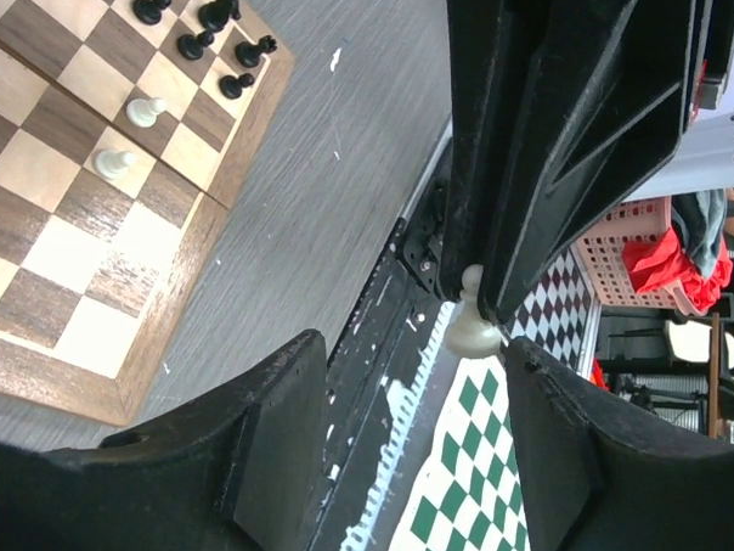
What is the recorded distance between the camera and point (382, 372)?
49.7 centimetres

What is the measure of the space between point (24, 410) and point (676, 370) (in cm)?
373.7

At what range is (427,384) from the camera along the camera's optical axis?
549mm

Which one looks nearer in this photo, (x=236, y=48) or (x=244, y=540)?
(x=244, y=540)

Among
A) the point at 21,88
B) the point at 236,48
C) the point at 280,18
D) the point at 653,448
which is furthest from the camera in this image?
the point at 280,18

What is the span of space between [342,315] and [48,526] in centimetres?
41.9

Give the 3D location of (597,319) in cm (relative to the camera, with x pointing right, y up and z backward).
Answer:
(45.7, -8.7, -100.1)

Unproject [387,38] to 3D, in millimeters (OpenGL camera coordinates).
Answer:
(22, 248, -548)

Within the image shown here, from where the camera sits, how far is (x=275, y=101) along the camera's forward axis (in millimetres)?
392

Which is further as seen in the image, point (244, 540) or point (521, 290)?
point (521, 290)

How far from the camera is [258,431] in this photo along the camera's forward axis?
3.57 inches

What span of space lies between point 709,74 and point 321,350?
134mm

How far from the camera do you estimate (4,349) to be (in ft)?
0.846

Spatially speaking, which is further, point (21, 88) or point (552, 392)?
point (21, 88)

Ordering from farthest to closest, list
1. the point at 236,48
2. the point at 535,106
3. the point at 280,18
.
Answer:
the point at 280,18
the point at 236,48
the point at 535,106

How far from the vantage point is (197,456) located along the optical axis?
6.7cm

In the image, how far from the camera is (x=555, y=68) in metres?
0.111

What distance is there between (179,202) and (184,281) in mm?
48

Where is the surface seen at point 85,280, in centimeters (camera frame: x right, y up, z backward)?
(-14.4, -0.2, -28.6)

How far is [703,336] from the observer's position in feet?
10.348

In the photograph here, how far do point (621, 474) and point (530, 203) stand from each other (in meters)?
0.073

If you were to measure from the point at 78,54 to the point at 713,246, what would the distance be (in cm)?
95.0

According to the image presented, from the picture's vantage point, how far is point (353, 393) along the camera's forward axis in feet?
1.523
